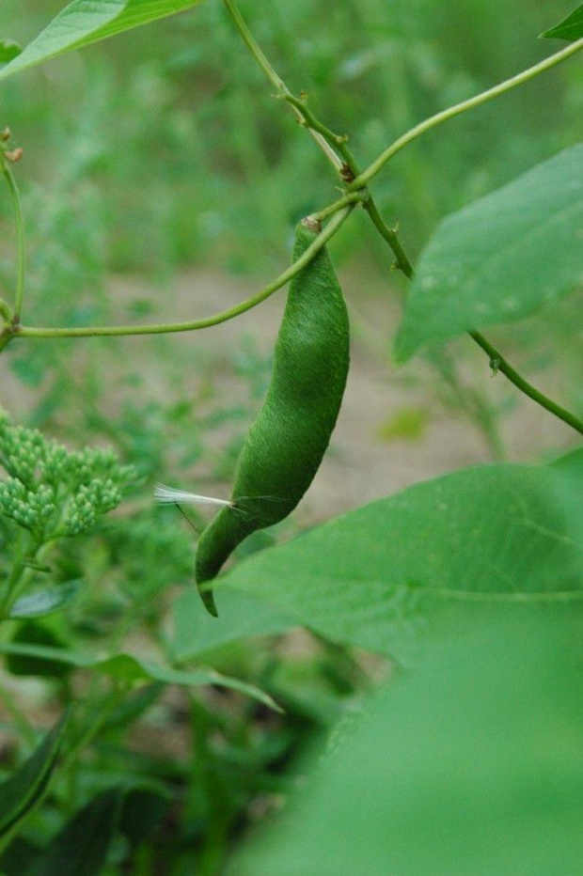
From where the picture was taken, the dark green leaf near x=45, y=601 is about 28.3 cm away.
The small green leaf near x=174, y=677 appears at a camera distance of 27.1 cm.
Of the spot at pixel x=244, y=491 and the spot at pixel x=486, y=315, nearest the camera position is the spot at pixel x=486, y=315.
